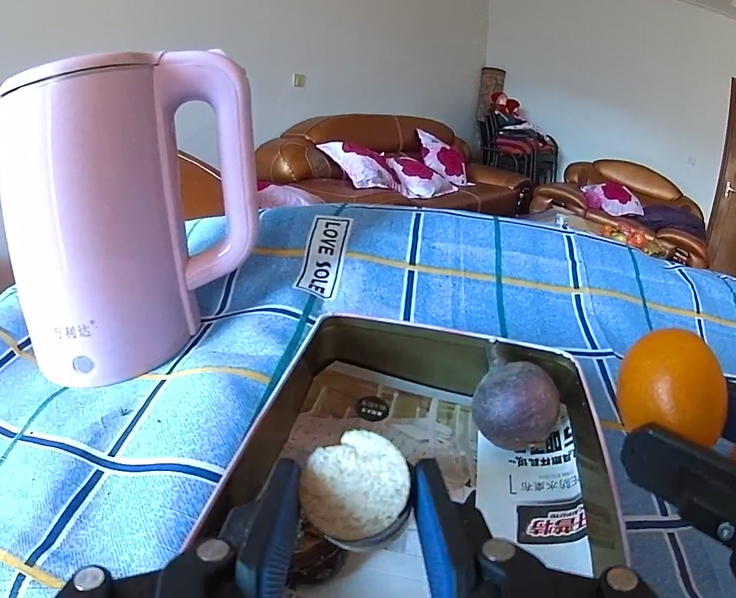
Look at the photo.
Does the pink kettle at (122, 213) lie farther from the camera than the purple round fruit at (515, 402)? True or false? True.
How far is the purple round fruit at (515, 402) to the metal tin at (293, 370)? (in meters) 0.108 meters.
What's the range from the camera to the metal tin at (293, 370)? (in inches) 7.5 inches.
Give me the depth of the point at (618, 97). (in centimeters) 321.4 centimeters.
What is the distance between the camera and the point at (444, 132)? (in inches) 130.6 inches.
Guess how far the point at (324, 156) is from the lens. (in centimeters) 230.5 centimeters.
